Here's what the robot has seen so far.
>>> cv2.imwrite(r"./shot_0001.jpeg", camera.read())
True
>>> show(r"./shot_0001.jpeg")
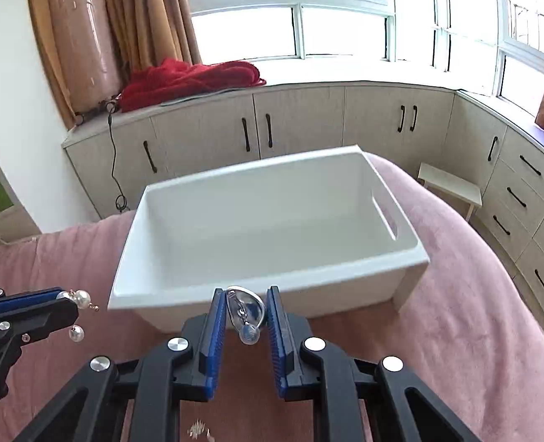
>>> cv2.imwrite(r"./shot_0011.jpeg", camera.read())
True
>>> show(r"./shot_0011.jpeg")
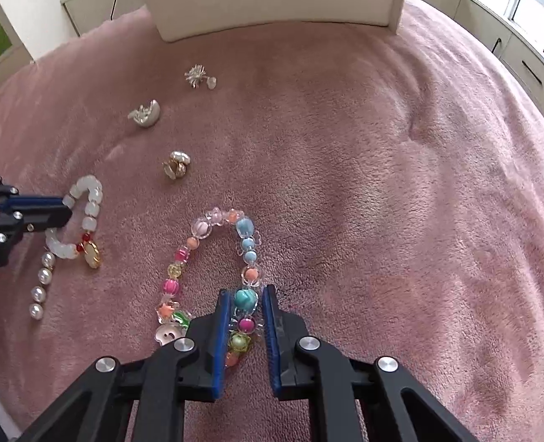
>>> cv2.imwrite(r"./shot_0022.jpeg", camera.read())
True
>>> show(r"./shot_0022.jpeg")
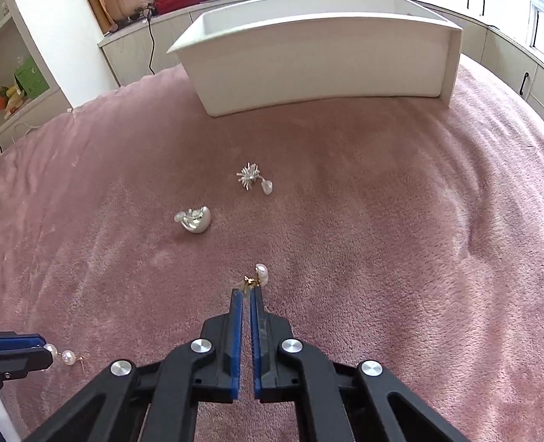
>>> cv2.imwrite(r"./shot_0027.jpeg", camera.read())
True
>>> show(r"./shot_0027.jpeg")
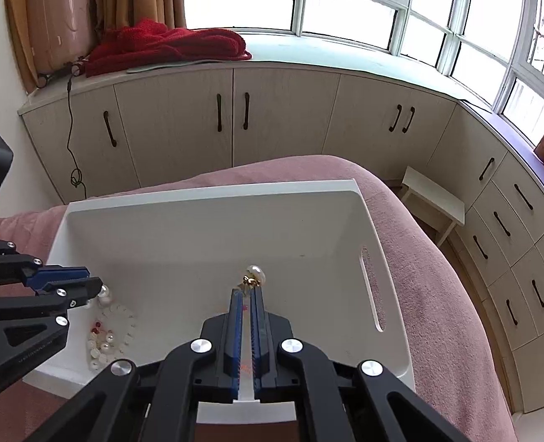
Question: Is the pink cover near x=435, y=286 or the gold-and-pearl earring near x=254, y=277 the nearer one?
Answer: gold-and-pearl earring

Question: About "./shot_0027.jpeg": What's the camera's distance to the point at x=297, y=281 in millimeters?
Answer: 271

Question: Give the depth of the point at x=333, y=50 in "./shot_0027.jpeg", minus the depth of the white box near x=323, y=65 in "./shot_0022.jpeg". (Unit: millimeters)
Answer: 708

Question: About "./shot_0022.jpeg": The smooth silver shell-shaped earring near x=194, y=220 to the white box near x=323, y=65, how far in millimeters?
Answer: 191

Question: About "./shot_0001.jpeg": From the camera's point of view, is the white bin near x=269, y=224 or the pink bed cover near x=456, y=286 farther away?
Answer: white bin

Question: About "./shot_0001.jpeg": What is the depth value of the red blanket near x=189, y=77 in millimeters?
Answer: 756

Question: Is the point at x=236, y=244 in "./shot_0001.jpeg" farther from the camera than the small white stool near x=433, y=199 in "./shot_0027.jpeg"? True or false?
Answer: False

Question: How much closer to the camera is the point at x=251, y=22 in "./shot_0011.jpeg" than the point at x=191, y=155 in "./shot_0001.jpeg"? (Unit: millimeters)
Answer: 641

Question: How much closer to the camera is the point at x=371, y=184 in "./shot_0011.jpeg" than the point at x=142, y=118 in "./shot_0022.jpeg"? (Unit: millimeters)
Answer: 151

